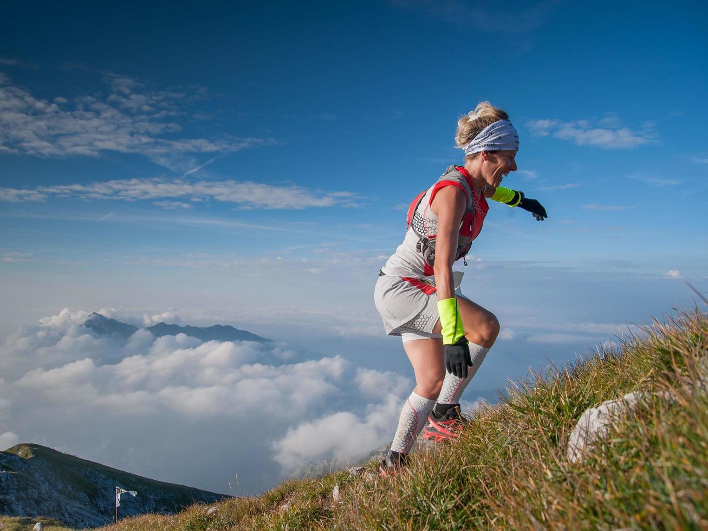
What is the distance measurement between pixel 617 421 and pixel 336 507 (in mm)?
3322

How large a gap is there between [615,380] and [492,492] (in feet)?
4.48

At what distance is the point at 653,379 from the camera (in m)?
2.89

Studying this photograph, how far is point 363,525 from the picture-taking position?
3.09 meters

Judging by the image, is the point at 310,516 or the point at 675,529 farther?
the point at 310,516

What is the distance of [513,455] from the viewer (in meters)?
3.16

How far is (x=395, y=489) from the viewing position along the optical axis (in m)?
3.33

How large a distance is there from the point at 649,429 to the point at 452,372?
195cm

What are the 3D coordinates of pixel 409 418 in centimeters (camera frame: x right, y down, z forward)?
(64, 179, 458)

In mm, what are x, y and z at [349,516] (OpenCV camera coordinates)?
(-45, 2271, 3514)

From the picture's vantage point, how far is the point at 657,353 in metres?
3.02

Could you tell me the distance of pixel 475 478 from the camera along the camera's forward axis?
10.2 ft

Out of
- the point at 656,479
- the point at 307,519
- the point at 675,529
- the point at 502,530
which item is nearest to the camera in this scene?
the point at 675,529

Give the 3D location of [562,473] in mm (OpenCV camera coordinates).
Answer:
(1174, 1179, 2249)

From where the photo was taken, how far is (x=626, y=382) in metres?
3.23

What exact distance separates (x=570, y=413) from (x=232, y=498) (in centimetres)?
887

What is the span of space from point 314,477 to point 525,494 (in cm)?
645

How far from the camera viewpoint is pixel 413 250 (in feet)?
15.3

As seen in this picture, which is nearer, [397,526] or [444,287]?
[397,526]

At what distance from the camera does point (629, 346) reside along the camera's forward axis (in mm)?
3896

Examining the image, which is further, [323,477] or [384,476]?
[323,477]

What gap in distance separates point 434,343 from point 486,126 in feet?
8.44

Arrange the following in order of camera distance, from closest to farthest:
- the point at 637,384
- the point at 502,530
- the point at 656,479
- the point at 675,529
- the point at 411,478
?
the point at 675,529 → the point at 656,479 → the point at 502,530 → the point at 637,384 → the point at 411,478
